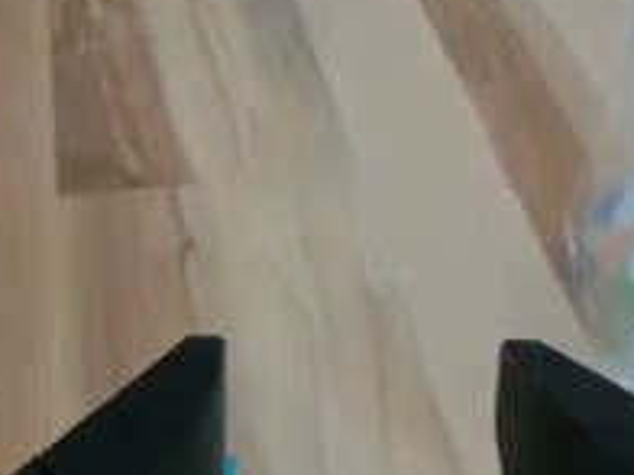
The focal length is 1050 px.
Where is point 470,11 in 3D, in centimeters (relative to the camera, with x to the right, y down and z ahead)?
(5.4, -8.1, 37.7)

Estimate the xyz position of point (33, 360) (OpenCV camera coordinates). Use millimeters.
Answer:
(-70, 30, 257)

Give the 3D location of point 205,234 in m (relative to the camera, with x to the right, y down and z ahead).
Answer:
(-0.031, -0.001, 0.291)

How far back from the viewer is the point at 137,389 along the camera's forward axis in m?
0.09

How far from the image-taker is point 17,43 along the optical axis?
1.138 feet

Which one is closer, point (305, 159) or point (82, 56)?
point (305, 159)

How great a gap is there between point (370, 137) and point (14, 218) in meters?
0.11

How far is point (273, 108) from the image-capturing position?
1.089 feet

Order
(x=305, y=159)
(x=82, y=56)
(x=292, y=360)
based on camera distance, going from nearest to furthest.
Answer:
(x=292, y=360) → (x=305, y=159) → (x=82, y=56)

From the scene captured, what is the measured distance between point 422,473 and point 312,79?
0.488 feet

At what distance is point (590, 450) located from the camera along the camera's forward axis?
3.25 inches

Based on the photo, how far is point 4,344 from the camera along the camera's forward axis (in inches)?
10.23

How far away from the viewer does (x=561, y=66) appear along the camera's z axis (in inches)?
14.04

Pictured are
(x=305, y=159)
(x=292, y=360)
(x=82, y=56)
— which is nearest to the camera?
(x=292, y=360)

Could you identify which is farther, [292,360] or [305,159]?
[305,159]

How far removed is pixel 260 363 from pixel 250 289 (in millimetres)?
25

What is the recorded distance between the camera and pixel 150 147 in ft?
1.04

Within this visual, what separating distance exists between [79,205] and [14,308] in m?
0.04

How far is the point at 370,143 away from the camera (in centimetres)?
32.3

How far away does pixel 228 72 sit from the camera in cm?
34.4

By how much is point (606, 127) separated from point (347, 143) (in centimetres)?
8.1

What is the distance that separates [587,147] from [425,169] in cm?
5.3
